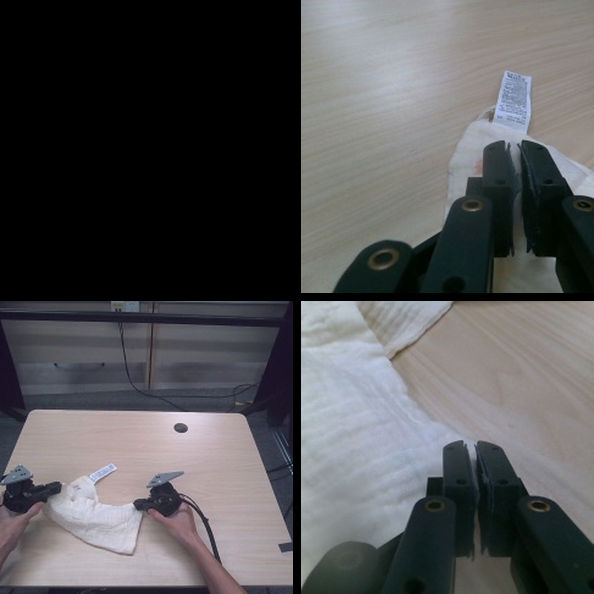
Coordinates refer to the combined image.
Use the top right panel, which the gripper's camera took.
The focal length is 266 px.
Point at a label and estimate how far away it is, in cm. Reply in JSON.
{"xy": [514, 102], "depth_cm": 23.8}
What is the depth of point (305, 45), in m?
0.253
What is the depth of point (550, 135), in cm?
22.5
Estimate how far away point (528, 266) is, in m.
0.128
